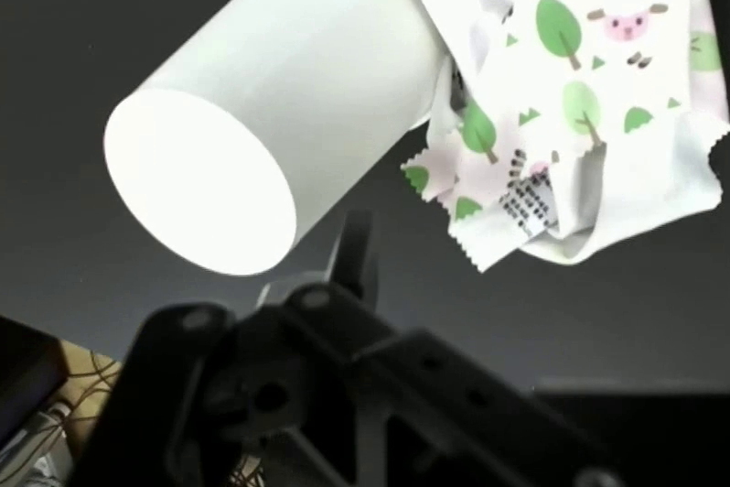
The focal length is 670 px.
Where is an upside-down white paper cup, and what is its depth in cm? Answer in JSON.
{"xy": [303, 57], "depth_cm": 21.2}
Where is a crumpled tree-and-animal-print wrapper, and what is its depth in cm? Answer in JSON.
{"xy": [578, 48], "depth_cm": 22.3}
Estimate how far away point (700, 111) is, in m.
0.231
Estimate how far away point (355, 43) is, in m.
0.225
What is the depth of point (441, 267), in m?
0.330
